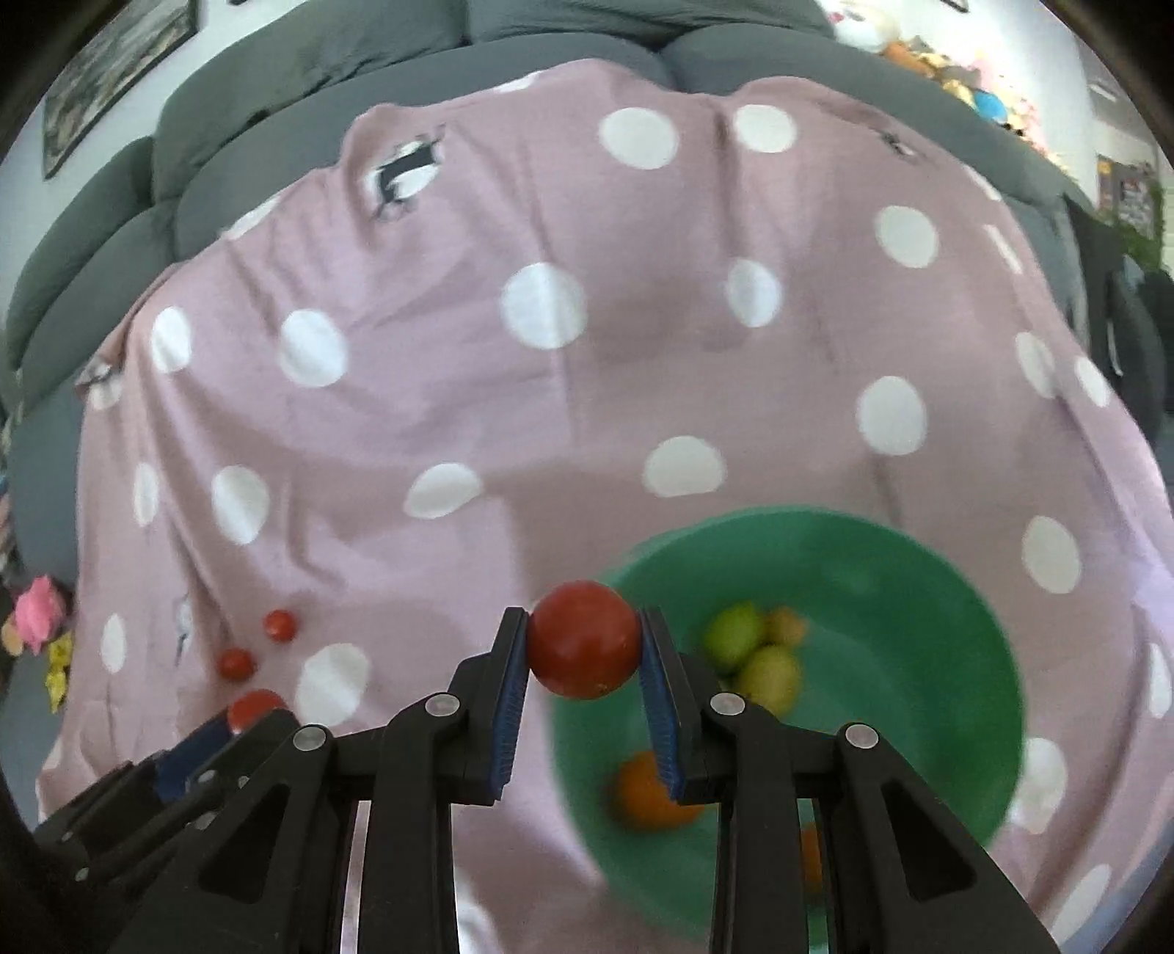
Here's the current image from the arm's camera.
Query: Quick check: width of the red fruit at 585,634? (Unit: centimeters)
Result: 2.7 cm
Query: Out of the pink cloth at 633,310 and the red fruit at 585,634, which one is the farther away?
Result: the pink cloth
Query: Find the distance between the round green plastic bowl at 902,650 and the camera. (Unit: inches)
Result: 7.6 in
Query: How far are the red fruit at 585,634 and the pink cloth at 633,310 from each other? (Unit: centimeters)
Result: 31.5 cm
